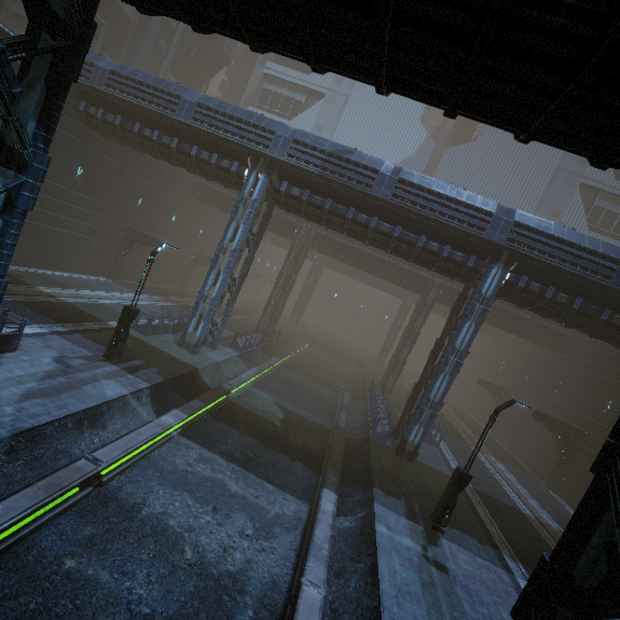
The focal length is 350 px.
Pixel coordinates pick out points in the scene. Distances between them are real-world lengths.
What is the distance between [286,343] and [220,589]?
105 feet

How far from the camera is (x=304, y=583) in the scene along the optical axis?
8.32 metres

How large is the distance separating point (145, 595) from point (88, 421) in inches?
225

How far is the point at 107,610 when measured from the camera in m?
6.55

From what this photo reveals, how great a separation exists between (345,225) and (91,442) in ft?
49.8

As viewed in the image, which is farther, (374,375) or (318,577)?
(374,375)

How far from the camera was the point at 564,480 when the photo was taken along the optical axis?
2464 cm

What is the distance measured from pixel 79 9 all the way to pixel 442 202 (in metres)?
15.5

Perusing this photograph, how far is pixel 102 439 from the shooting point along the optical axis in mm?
10954

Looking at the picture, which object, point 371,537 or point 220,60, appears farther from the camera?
point 220,60

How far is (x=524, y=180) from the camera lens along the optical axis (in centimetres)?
4097

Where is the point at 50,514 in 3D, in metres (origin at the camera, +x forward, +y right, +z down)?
(7.72, -6.06, 4.78)

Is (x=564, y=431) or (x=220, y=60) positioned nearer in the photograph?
(x=564, y=431)

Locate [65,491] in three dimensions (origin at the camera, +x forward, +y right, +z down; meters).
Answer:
(7.92, -5.83, 4.32)

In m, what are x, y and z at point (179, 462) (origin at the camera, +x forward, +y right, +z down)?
(11.91, -4.62, 5.38)

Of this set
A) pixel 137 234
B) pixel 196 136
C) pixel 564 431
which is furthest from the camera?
pixel 137 234

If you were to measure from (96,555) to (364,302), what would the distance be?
71.8m

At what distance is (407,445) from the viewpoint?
18.3 metres

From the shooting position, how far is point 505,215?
57.9 ft

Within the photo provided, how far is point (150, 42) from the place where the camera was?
129 feet

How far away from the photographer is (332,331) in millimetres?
72168

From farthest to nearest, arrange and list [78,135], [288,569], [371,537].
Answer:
[78,135] → [371,537] → [288,569]

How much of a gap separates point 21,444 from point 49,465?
3.04ft
